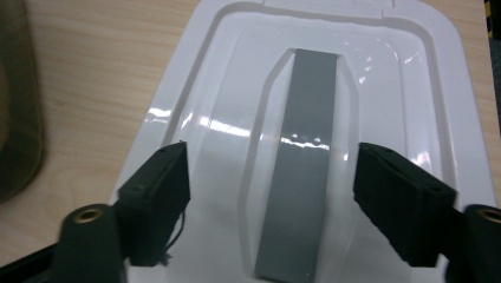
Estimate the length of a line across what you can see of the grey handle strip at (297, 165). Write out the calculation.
Actual size ≈ 2.8 cm
Edges: (275, 162), (327, 171)
Size in pixels = √((327 - 275)² + (171 - 162)²) = 53 px
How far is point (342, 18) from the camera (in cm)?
17.5
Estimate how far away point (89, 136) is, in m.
0.15
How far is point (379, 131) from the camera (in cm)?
14.2
